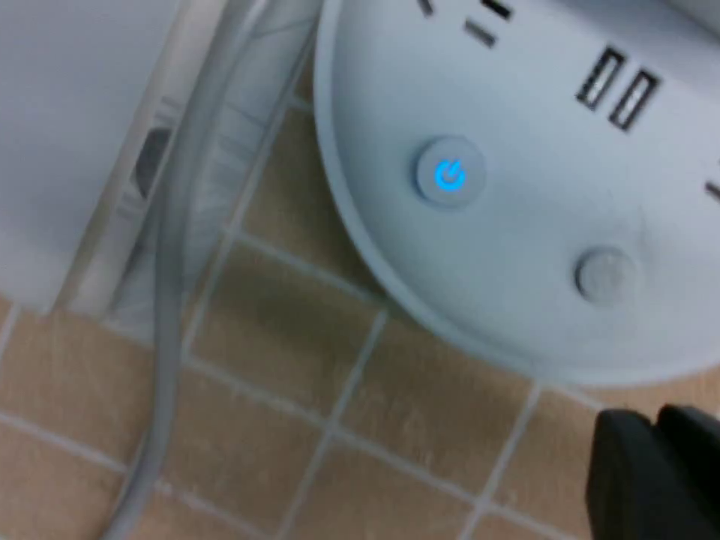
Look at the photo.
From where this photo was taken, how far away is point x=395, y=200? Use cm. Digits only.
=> 15.5
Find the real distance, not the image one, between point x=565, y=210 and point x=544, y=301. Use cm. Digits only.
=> 2.2
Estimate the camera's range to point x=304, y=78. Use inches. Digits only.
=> 7.1
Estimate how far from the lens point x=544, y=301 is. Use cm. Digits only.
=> 15.5
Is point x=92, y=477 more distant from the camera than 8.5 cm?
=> yes
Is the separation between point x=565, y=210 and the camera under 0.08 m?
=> no
